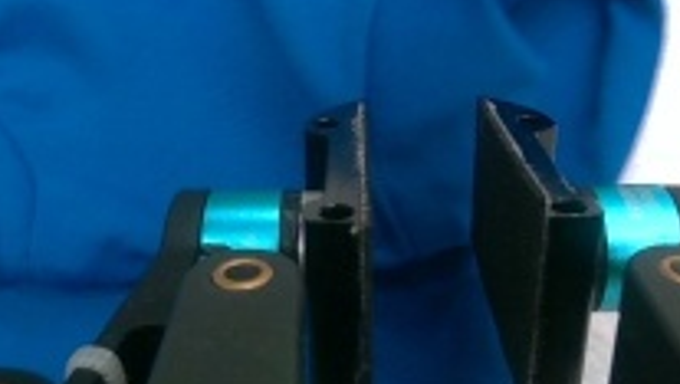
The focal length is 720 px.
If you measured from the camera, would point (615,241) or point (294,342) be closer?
point (294,342)
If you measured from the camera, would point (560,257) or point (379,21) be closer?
point (560,257)
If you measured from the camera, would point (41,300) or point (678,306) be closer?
point (678,306)
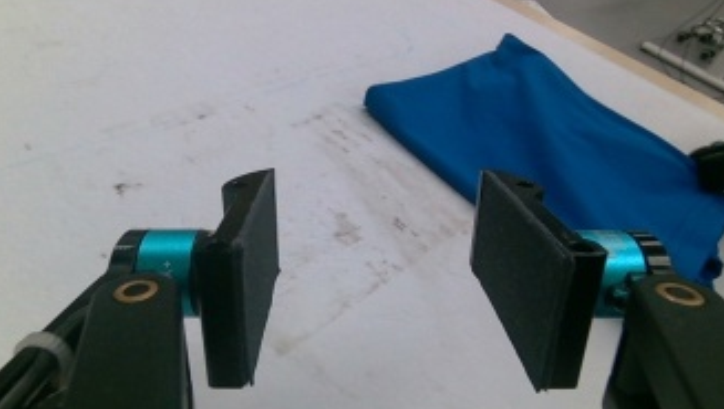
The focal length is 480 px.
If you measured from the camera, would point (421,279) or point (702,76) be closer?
point (421,279)
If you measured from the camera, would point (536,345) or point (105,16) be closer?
point (536,345)
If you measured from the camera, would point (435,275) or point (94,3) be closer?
point (435,275)
